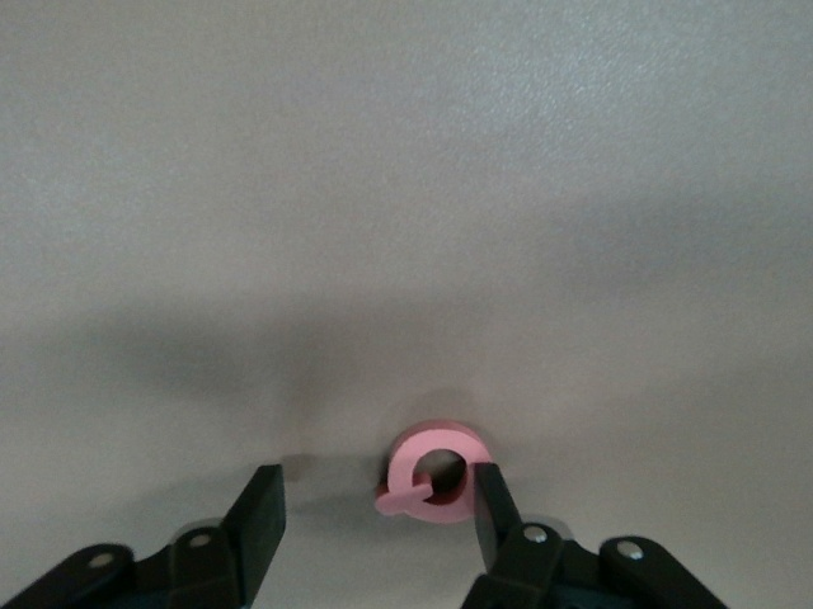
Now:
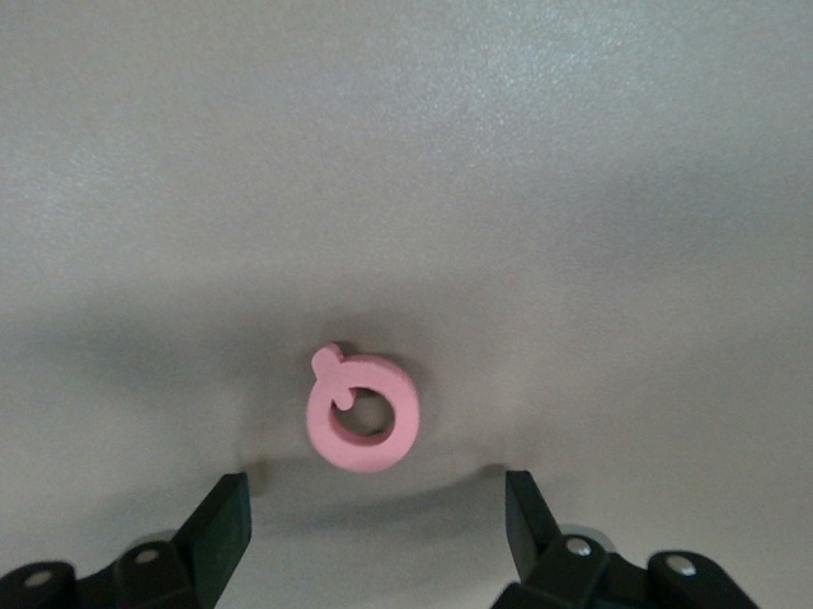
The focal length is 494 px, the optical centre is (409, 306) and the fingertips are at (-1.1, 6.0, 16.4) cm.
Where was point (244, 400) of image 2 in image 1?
[279, 399]
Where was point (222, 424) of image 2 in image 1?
[260, 418]
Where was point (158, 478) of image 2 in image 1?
[198, 471]
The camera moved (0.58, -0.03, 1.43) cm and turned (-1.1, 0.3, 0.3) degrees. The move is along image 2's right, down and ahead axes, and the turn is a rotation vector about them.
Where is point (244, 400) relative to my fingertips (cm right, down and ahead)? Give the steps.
Same point in image 1: (279, 399)
Lens distortion: small
With the camera's turn undone = (279, 399) rotated by (1.1, -0.3, -0.3) degrees = (277, 390)
Shift in x = 277 − 244 = 33 px
Pixels from centre = 277 − 409 = -132 px
Depth = (focal length × move right − pixels from centre × move ahead) / shift = (494 × 0.58 − (-132) × 1.43) / 33 = (286.52 − (-188.76)) / 33 = 475.28 / 33 = 14.4 cm
Right of the camera = (x − centre x) × depth / focal length = (244 − 409) × 14.4 / 494 = -4.8 cm
Down from the camera = (y − centre y) × depth / focal length = (400 − 306) × 14.4 / 494 = 2.7 cm
Offset = (right, down, depth) − fingertips = (-4.8, 2.7, 14.4) − (-1.1, 6.0, 16.4) = (-3.7, -3.3, -2.0) cm
Between the fingers? no
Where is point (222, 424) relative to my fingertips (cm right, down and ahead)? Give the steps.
Same point in image 1: (260, 418)
Lens distortion: small
With the camera's turn undone = (260, 418) rotated by (1.1, -0.3, -0.3) degrees = (258, 409)
Shift in x = 258 − 222 = 36 px
Pixels from centre = 258 − 409 = -151 px
Depth = (focal length × move right − pixels from centre × move ahead) / shift = (494 × 0.58 − (-151) × 1.43) / 36 = (286.52 − (-215.93)) / 36 = 502.45 / 36 = 14.0 cm
Right of the camera = (x − centre x) × depth / focal length = (222 − 409) × 14.0 / 494 = -5.3 cm
Down from the camera = (y − centre y) × depth / focal length = (424 − 306) × 14.0 / 494 = 3.3 cm
Offset = (right, down, depth) − fingertips = (-5.3, 3.3, 14.0) − (-1.1, 6.0, 16.4) = (-4.2, -2.7, -2.4) cm
Between the fingers? no
